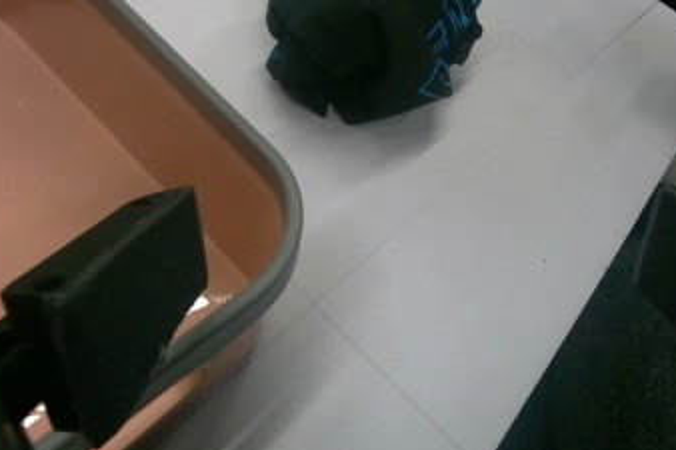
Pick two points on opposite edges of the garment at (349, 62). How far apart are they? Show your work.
Real size: about 13.4 cm
Endpoints: (267, 62), (465, 62)
Size in the image = 465 - 267 = 198 px
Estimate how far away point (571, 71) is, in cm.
38.1
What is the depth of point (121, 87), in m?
0.188
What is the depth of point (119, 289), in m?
0.064
